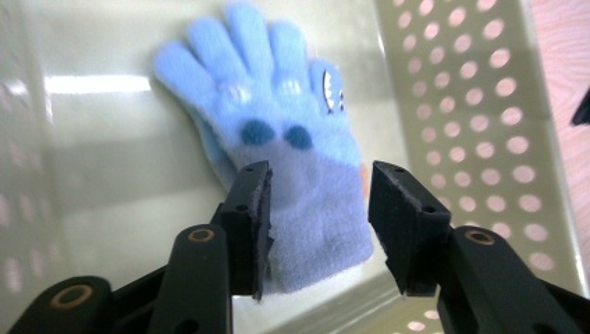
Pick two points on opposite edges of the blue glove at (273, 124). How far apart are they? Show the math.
Physical size ≈ 12.0 cm
Opposite edges: (222, 24), (346, 268)
Size in pixels = √((346 - 222)² + (268 - 24)²) = 274 px
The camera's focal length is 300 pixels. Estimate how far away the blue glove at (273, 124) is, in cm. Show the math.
Depth = focal length · physical size / size in pixels = 300 · 12.0 / 274 = 13.1 cm
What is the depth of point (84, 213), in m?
0.124
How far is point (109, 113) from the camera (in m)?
0.131
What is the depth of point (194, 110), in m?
0.131
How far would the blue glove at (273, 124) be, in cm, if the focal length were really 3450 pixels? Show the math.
Depth = focal length · physical size / size in pixels = 3450 · 12.0 / 274 = 151.1 cm
